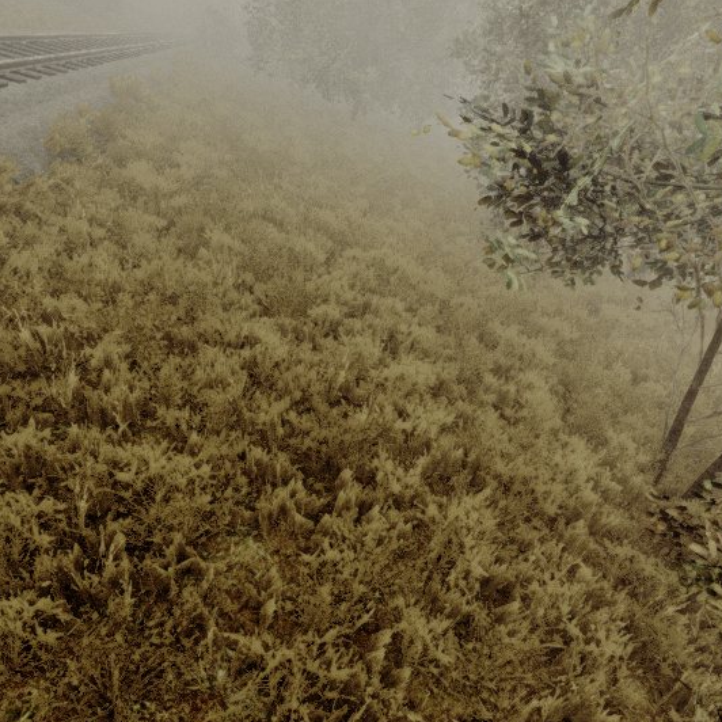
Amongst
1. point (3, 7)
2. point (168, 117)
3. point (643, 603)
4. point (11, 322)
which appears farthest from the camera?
point (3, 7)

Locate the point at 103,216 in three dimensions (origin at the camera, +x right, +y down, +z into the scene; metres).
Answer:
(-3.51, -1.96, 6.36)

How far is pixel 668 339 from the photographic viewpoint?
8.44 meters

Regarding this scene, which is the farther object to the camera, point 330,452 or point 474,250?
point 474,250

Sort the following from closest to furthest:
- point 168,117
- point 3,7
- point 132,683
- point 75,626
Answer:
point 132,683 → point 75,626 → point 168,117 → point 3,7

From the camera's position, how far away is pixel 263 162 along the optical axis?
35.0 feet

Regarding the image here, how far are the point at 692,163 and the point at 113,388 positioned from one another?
6.83 m

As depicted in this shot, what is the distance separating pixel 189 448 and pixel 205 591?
1.19 metres

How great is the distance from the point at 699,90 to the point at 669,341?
4746 millimetres

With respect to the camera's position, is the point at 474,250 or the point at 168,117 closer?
the point at 474,250

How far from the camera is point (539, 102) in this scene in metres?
5.18

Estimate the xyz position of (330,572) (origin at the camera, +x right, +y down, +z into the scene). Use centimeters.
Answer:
(-20, 141, 283)

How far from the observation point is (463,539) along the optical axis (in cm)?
311

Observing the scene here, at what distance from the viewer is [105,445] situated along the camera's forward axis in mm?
3126

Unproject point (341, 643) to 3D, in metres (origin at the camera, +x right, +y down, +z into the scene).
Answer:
(-0.11, 1.66, 2.46)

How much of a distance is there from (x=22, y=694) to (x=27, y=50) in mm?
17534

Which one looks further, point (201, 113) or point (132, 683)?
point (201, 113)

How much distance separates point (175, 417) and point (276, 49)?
25071 mm

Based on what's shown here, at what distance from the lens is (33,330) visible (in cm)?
395

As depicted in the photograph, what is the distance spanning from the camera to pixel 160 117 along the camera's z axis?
12228mm

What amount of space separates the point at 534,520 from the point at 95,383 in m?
4.16

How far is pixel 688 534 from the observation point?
10.5ft

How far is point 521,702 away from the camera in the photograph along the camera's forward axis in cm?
241
